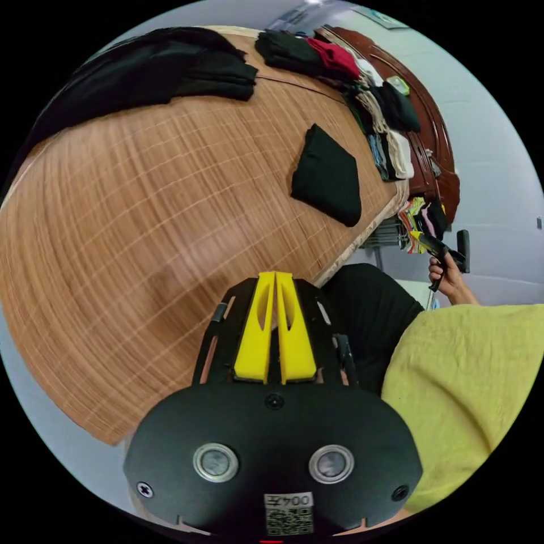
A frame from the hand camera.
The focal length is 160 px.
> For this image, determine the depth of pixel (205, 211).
28.0 cm
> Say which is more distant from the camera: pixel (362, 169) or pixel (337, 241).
Pixel (362, 169)
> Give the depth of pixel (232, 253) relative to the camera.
31.9 cm
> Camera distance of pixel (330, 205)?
43.3 cm
